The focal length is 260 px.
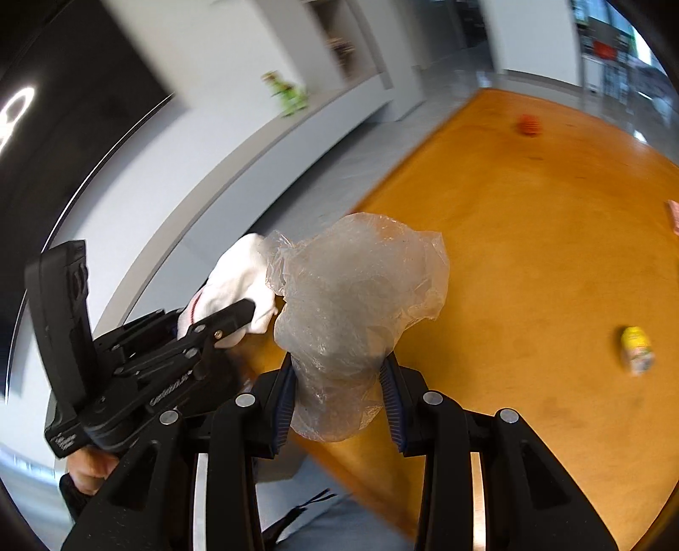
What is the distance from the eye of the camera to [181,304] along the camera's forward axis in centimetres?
83.6

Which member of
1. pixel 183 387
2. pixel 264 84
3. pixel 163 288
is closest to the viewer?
pixel 183 387

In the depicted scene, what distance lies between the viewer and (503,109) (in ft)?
1.14

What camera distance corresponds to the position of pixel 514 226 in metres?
0.23

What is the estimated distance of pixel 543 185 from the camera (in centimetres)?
23.3

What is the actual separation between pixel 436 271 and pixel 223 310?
0.12m

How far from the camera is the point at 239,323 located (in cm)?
15.4

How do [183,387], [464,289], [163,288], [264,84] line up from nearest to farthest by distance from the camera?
[183,387] < [464,289] < [163,288] < [264,84]

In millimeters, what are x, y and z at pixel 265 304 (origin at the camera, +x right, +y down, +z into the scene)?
(-49, 13, 171)

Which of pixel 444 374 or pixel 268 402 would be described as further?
pixel 444 374

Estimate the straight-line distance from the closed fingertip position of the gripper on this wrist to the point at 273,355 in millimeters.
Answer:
146

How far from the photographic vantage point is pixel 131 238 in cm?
81.6

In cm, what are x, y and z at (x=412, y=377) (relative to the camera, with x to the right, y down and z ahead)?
(2.6, 3.3, 8.7)

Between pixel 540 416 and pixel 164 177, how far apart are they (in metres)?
1.24

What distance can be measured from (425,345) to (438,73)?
2.65m

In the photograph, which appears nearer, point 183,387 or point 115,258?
point 183,387

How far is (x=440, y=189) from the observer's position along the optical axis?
0.29 m

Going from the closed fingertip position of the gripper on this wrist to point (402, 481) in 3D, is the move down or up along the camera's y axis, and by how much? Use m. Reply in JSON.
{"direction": "down", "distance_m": 0.110}

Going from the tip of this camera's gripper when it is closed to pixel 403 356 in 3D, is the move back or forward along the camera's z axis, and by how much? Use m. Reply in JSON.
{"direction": "forward", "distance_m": 0.077}

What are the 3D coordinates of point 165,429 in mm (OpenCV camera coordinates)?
(-50, 41, 54)

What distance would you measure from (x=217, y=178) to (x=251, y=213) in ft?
0.66

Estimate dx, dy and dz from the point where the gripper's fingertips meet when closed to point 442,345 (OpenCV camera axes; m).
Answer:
(0.084, 0.013, 0.069)

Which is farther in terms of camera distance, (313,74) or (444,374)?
(313,74)

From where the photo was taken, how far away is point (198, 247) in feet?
2.68

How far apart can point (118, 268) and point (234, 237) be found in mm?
563

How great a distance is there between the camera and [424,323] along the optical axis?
8.45 inches

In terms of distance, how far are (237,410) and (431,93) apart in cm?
212.7
